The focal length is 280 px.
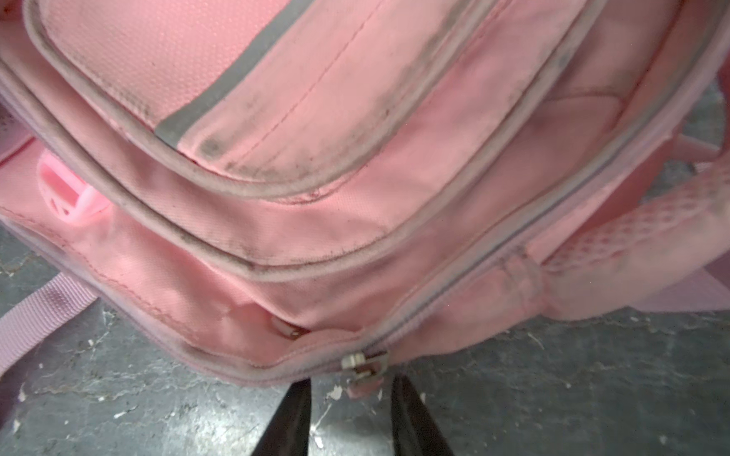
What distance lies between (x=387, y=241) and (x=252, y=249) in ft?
0.152

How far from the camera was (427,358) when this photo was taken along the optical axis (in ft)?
0.410

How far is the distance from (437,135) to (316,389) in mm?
111

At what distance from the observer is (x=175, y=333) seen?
9.8 cm

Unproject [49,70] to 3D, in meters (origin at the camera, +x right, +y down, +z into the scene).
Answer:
(-0.113, -0.053, 0.097)

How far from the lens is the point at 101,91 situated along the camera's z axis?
9.5 cm

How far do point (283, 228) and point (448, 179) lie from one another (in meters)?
0.058

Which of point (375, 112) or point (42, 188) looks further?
point (42, 188)

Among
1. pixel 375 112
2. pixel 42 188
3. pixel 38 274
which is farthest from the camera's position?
pixel 38 274

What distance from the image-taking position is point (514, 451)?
118 millimetres

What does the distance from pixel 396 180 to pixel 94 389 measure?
0.550 feet

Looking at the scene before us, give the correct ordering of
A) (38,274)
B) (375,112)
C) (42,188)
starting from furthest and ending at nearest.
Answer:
(38,274) > (42,188) > (375,112)

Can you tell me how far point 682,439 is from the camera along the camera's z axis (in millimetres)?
117

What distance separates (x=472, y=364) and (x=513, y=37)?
11.8cm

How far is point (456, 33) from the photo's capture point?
91 mm

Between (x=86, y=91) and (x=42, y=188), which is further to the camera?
(x=42, y=188)

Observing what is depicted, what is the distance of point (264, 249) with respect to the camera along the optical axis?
9.6 centimetres

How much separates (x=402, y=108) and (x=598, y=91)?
6.6 cm

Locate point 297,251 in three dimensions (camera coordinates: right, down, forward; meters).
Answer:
(-0.023, 0.007, 0.095)

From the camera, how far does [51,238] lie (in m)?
0.115

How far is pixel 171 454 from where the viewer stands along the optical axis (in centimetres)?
12.4

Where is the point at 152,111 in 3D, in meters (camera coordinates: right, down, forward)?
(-0.072, -0.037, 0.093)

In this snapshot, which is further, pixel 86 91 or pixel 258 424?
pixel 258 424
